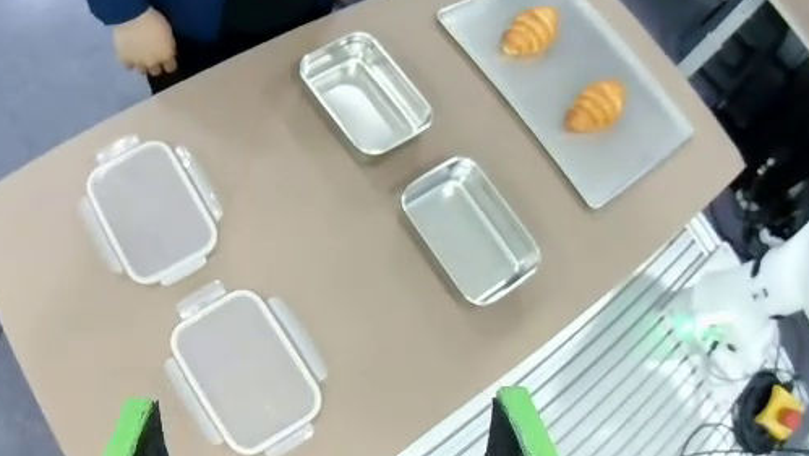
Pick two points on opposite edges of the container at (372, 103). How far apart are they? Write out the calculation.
Physical size ~ 18.2 cm
Edge pixels: (332, 42), (400, 145)
Size in the image = sqrt((400 - 332)**2 + (145 - 42)**2) = 123 px
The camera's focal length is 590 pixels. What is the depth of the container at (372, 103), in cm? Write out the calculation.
Distance from the camera = focal length * physical size / size in the image = 590 * 18.2 / 123 = 87.3 cm
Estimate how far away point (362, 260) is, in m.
0.772
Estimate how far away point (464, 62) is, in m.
0.893
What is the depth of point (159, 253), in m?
0.742
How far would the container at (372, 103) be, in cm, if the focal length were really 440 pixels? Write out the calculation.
Distance from the camera = focal length * physical size / size in the image = 440 * 18.2 / 123 = 65.1 cm
